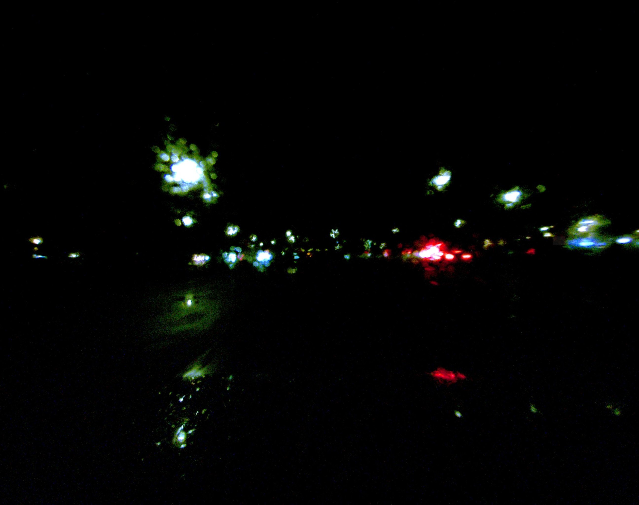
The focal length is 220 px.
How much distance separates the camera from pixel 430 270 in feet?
31.6

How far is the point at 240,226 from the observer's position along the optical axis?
19626mm

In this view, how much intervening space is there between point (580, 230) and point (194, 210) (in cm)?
8956

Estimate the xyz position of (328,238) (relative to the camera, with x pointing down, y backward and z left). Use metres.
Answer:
(-4.70, -63.07, -2.27)

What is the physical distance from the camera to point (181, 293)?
31.4 feet

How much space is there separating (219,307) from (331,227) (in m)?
56.0

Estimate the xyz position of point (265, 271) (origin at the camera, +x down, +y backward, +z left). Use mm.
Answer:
(1462, -20487, 5082)

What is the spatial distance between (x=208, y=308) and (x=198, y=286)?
537cm

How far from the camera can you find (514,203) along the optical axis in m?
14.3

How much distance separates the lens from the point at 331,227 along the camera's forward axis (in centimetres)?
6198

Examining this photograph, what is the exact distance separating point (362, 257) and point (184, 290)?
94.4ft

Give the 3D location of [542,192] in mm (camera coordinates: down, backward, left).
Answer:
(-3761, -13556, -13429)

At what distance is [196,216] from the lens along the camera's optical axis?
77.8 ft

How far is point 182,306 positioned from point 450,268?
1034 centimetres

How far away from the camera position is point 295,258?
37.5m

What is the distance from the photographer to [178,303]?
7818mm

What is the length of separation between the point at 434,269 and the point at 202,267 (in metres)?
24.6

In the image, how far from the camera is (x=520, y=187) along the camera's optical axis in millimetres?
14164
